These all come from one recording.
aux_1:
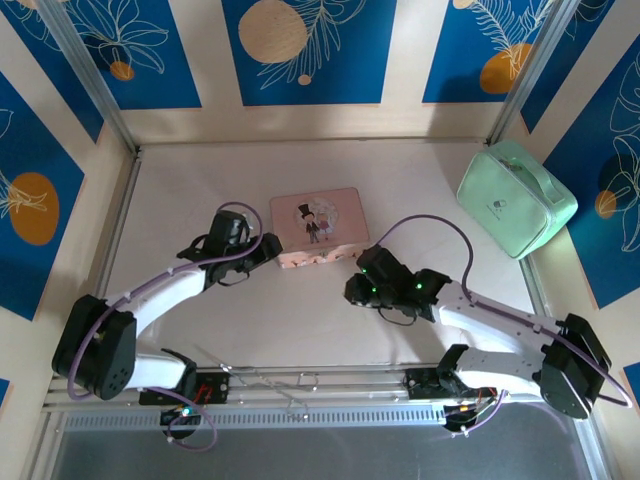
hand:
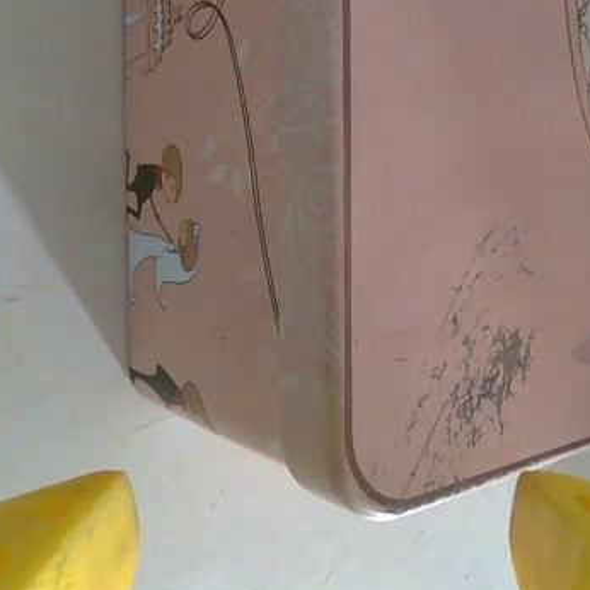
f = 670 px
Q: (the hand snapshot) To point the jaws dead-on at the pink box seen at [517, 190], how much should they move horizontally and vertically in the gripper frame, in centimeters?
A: 3.6 cm right, then 3.0 cm up.
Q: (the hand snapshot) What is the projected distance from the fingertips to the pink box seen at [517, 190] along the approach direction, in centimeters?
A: 4.7 cm.
